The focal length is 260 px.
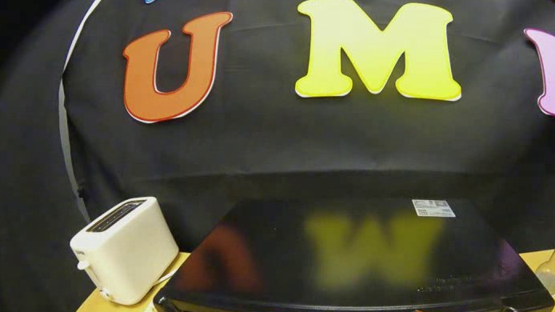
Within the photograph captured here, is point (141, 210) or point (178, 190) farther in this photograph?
point (178, 190)

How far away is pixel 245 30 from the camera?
537mm

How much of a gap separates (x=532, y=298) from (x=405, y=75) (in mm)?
518

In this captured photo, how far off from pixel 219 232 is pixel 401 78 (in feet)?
1.581

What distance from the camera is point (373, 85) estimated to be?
501 millimetres

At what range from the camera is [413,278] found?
14.1cm

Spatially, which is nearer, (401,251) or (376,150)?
(401,251)

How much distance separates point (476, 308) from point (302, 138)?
0.481 m

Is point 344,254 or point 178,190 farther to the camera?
point 178,190

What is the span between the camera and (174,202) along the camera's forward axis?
2.065 ft

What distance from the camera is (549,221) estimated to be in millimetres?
399

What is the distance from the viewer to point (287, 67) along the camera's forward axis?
21.08 inches

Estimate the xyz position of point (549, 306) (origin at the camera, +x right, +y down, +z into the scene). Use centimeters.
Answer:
(18.2, 10.7, 6.6)

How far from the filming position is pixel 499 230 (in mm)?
451

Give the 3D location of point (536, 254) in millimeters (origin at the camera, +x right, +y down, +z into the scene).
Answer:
(596, 226, 322)

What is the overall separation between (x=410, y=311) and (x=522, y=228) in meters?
0.669

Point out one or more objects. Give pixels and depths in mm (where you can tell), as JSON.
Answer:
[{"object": "electric oven", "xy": [353, 265], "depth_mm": 172}, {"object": "white toaster", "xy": [122, 247]}]

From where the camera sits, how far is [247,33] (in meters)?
0.537
